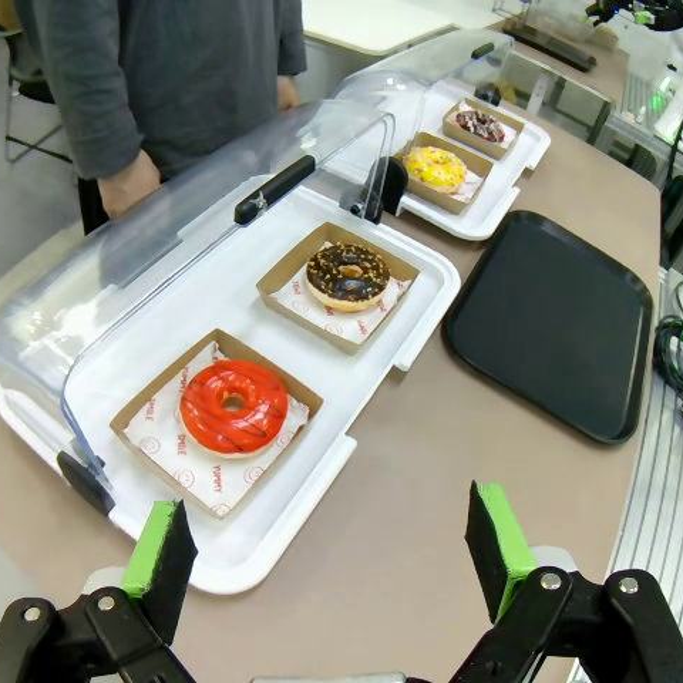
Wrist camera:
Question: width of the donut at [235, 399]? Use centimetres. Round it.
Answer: 9 centimetres

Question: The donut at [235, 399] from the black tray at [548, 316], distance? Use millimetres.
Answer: It comes to 414 millimetres.

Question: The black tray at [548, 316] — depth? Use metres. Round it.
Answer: Somewhere near 0.61 metres.

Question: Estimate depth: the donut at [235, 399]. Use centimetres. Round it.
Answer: It's roughly 45 centimetres from the lens.

